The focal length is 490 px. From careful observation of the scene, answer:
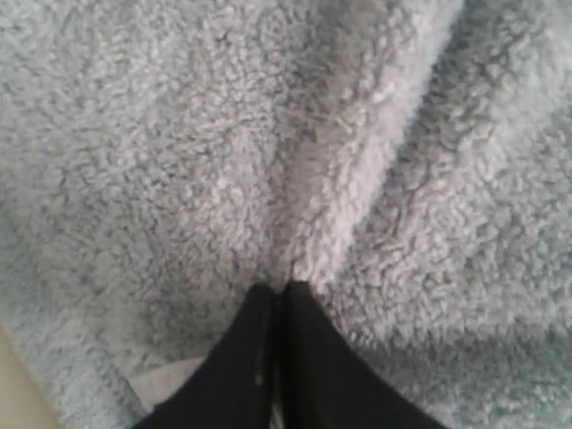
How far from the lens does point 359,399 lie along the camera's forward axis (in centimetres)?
7.3

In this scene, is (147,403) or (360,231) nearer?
(360,231)

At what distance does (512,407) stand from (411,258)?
0.121 ft

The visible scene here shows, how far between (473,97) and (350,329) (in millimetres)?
57

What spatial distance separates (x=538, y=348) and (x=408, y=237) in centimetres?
3.5

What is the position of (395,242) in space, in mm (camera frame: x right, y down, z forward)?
(23, 6, 106)

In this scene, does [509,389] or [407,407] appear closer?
[407,407]

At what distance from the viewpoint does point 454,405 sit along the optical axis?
0.359 feet

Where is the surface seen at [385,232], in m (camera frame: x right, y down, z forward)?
(0.021, 0.004, 0.106)

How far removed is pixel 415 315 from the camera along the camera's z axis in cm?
10.9

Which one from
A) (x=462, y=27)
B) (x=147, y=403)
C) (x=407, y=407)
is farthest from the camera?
(x=147, y=403)

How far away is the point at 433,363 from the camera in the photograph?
111 millimetres

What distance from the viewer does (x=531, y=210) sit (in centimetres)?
10.0

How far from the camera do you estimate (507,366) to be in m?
0.11

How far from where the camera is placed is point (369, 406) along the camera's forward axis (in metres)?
0.07

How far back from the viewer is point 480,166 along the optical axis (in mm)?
98

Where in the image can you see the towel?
(341, 171)

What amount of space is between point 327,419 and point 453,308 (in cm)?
5.0
